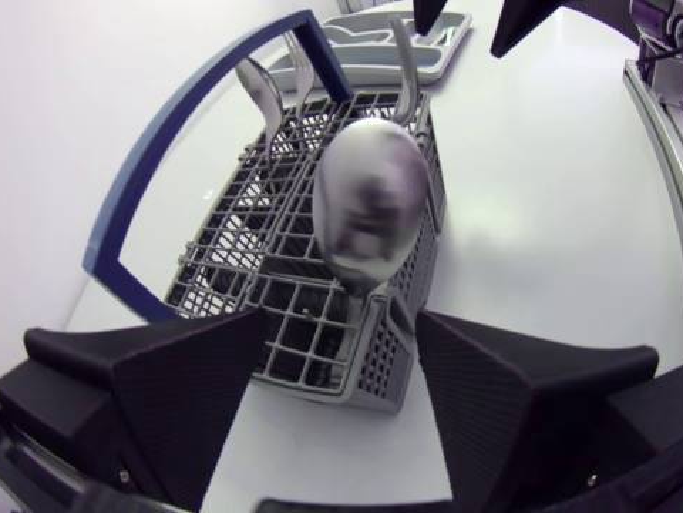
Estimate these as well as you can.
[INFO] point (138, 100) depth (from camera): 0.555 m
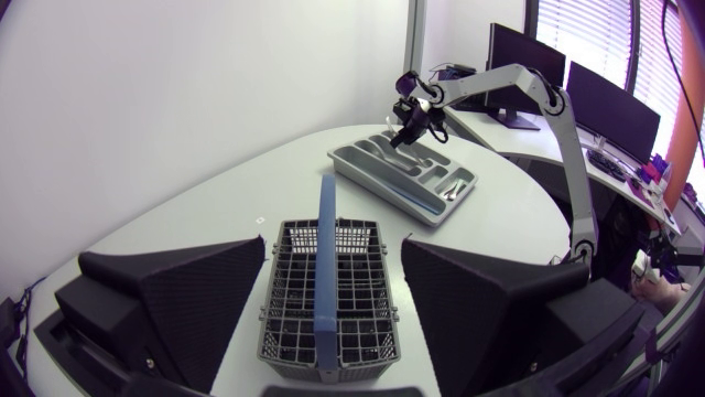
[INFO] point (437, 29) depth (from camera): 1.500 m
